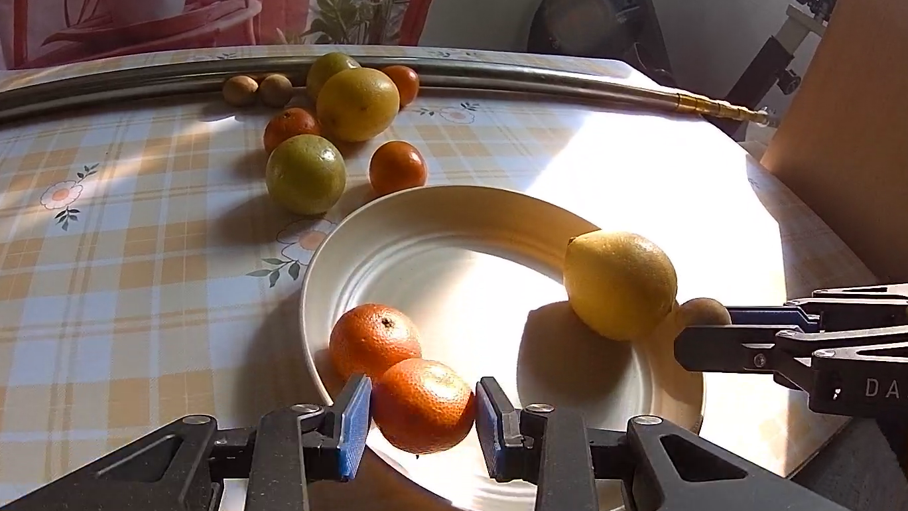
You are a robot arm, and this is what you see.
[request] Is the horizontal gap from the yellow lemon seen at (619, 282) to the right edge bigger than half the image width?
[reply] no
[request] Suppose the tangerine seen at (398, 165) is pushed on its left side, camera view. Does it slide toward the yellow lemon?
[reply] yes
[request] Suppose the image is mirrored top-to-bottom; is the orange seen at (420, 401) then positioned higher in it than the yellow lemon?
[reply] yes
[request] Centered and lined up on top of the orange seen at (420, 401), would the yellow lemon extend past both ends of it?
[reply] yes
[request] Suppose a drawer is sized exactly for the yellow lemon. Could the orange seen at (420, 401) go in it?
[reply] yes
[request] Would the lens need a longer focus distance for the yellow lemon than for the orange seen at (420, 401)?
[reply] yes
